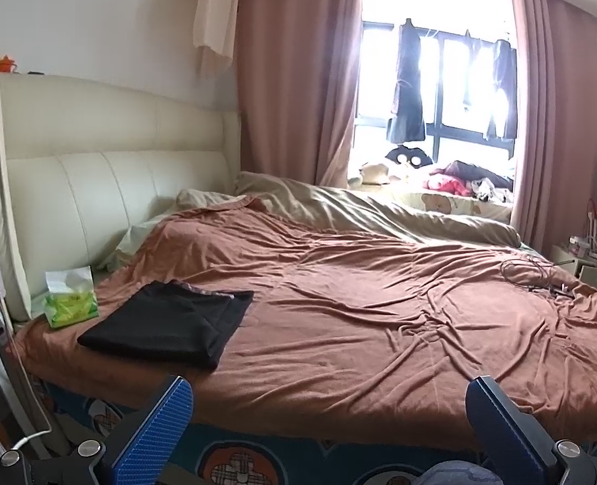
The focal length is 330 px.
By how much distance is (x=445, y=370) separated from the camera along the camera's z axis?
0.528m

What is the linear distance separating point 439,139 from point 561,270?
1.576 meters

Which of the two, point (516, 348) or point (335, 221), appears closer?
point (516, 348)

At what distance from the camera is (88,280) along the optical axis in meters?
0.701

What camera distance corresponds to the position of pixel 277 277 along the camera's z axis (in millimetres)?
1038

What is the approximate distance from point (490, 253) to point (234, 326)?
3.886 ft

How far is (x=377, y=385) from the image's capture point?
49.3 cm

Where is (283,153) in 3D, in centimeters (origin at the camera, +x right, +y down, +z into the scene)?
(-10.0, -57.7, 207.8)

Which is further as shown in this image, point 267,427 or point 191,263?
point 191,263

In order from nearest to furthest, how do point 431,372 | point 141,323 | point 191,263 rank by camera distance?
point 431,372 → point 141,323 → point 191,263

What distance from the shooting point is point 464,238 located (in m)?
1.558

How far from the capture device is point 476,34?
202.5cm

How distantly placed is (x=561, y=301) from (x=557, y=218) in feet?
4.304

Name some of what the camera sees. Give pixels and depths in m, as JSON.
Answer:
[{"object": "folded black garment", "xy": [171, 325], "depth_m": 0.613}, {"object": "green tissue pack", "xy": [69, 303], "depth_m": 0.644}, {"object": "brown bedspread", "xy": [378, 306], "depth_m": 0.836}]

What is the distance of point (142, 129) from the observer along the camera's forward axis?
1221 mm

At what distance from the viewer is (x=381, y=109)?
230.7 cm

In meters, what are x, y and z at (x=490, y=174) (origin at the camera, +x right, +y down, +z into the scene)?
(1.414, -0.549, 2.130)

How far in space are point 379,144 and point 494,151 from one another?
0.965 metres
